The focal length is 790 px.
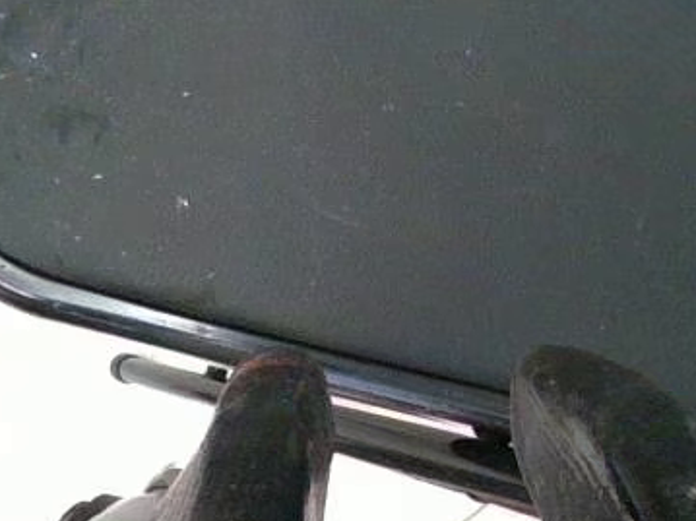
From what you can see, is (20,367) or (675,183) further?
(20,367)

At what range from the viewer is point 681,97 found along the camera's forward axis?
0.260 meters

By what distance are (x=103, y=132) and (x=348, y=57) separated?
7.9 cm

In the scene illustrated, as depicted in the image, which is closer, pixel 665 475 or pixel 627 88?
pixel 665 475

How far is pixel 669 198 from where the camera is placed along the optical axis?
255mm

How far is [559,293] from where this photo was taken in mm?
249

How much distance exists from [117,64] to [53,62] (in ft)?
0.064

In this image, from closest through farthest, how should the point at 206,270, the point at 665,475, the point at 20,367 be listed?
the point at 665,475 → the point at 206,270 → the point at 20,367

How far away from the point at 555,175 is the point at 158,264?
128mm

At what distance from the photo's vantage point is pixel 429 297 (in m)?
0.245

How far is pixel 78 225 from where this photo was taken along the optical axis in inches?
9.40

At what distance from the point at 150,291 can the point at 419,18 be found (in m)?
0.121

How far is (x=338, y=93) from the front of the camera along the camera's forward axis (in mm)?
249

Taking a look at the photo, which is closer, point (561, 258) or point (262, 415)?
point (262, 415)

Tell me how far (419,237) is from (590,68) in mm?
79

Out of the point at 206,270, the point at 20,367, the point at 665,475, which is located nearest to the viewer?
the point at 665,475

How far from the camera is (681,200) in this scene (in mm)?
255

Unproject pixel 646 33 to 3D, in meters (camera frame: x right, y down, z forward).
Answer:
(0.097, -0.073, 0.261)

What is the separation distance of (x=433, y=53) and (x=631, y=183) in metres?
0.076

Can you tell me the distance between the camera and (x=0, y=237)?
237 millimetres

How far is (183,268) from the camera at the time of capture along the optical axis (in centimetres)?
24.0

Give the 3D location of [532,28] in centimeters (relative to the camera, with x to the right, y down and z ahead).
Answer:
(5.9, -7.4, 25.7)

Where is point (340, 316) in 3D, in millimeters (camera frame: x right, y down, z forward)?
(-2, 18, 242)
